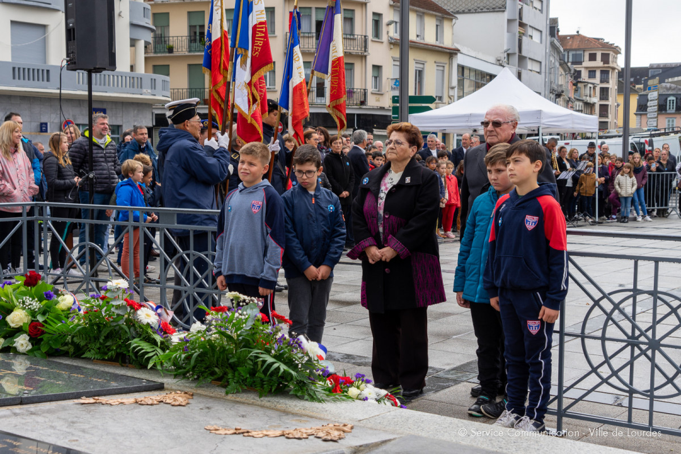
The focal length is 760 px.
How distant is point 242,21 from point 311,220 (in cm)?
293

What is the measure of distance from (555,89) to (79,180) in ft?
231

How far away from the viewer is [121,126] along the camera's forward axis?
33406 millimetres

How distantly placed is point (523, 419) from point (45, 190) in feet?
27.1

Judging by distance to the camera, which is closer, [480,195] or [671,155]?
[480,195]

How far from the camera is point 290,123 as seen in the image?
25.5 feet

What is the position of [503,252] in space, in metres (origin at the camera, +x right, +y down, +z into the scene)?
(0.95, 0.15, 4.42)

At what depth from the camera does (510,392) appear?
4.51 m

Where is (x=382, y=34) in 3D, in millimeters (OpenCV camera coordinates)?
(2535, -11674, 46062)

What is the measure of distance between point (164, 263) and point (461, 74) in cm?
4847

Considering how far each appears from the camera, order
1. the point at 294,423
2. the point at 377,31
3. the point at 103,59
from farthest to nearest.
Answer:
1. the point at 377,31
2. the point at 103,59
3. the point at 294,423

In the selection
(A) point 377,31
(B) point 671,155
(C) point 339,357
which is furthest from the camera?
(A) point 377,31

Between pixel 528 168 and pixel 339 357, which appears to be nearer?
pixel 528 168

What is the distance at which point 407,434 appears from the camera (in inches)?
148

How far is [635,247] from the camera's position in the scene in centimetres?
524

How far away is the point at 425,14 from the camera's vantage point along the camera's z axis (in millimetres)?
49219

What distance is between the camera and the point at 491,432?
3.81 metres

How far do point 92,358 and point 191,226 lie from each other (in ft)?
4.60

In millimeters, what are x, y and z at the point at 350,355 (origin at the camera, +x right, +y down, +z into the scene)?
(83, 1076, 6344)

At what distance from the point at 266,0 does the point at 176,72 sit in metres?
7.46

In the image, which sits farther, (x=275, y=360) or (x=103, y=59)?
(x=103, y=59)

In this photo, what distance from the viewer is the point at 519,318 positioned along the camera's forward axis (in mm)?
4426

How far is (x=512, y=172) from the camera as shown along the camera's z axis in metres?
4.43
